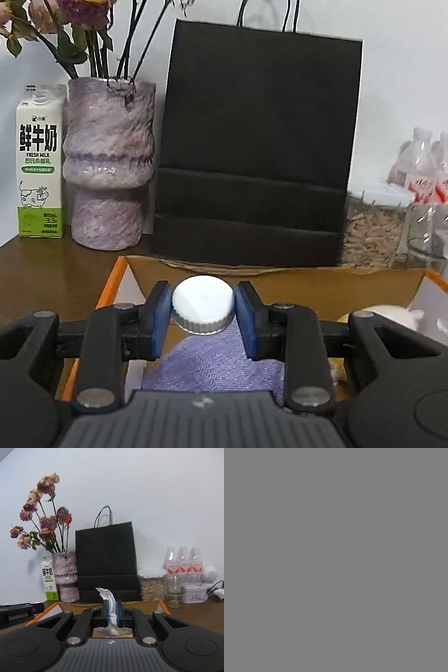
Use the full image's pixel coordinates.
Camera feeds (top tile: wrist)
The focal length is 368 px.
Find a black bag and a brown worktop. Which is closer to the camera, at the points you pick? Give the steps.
Black bag: at (257, 151), depth ≈ 47.6 cm
Brown worktop: at (11, 284), depth ≈ 39.1 cm
Comparison: 39.1 < 47.6
Closer: brown worktop
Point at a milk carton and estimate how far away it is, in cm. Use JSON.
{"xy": [41, 176], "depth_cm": 51.3}
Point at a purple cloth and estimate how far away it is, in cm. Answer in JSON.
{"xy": [218, 367], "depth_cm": 23.6}
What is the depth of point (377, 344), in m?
0.077
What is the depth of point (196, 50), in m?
0.455
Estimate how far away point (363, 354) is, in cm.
7.7
